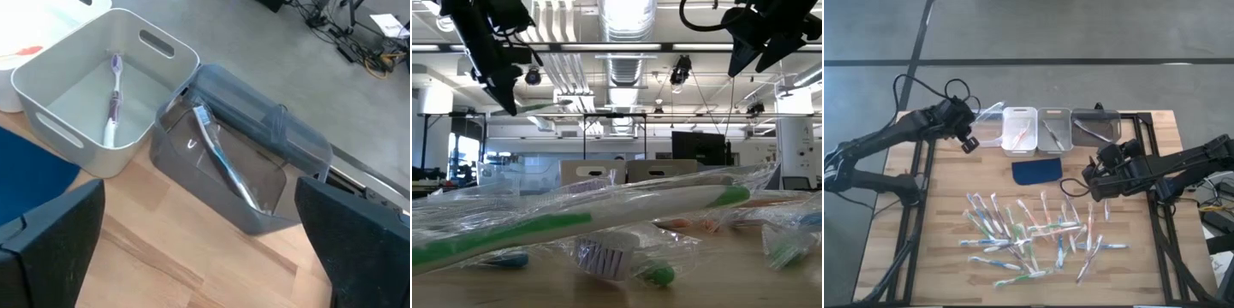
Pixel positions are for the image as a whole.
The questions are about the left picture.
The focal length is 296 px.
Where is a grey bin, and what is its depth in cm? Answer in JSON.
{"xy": [248, 167], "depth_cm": 40.6}
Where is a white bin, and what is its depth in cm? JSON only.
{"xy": [105, 86], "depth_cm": 40.9}
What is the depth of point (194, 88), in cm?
39.6
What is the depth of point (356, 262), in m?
0.077
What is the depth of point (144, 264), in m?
0.302
